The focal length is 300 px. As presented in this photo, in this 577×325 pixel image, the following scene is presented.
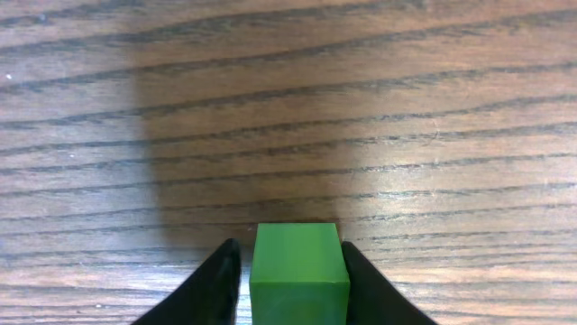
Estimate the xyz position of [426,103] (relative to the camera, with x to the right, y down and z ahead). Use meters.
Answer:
(0.041, -0.018, 0.085)

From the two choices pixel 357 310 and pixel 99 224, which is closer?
pixel 357 310

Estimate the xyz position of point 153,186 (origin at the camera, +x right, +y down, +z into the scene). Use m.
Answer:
(-0.044, 0.007, 0.096)

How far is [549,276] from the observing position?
11.0 centimetres

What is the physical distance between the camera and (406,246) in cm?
10.6

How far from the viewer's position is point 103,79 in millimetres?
84

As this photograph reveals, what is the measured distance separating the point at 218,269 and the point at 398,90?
7.1 centimetres

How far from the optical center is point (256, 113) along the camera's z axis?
0.087 meters

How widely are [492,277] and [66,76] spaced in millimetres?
158

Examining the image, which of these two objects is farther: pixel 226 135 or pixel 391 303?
pixel 226 135

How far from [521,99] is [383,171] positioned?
1.73 inches

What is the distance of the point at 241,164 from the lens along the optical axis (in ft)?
0.308

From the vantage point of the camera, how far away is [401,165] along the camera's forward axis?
93 millimetres

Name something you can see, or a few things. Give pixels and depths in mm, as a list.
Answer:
- green cube (297, 270): 79 mm

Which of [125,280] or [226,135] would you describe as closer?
[226,135]

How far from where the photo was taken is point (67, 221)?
0.335 feet

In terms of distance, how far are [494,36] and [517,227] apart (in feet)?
0.218

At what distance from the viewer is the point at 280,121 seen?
88 millimetres
